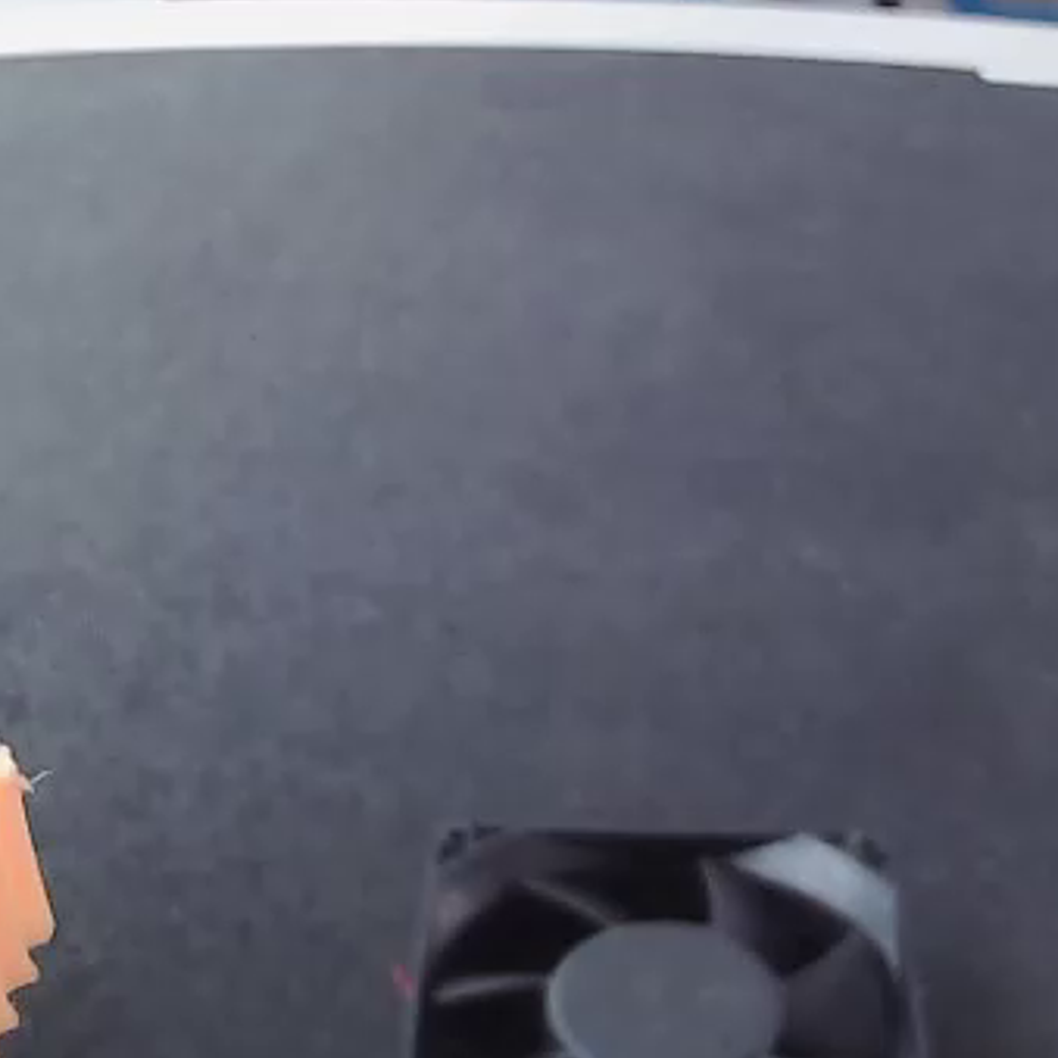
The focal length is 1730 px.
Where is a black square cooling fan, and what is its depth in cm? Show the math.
Position in the image: (669, 1028)
Opposite edges: (410, 1033), (925, 1033)
Size in the image = 925 - 410 = 515 px
Real size ≈ 9.3 cm
Distance from the camera = focal length · real size / size in the image = 1730 · 9.3 / 515 = 31.2 cm
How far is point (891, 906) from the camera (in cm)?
33.0
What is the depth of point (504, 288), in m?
0.657
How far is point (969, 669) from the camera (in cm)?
45.3
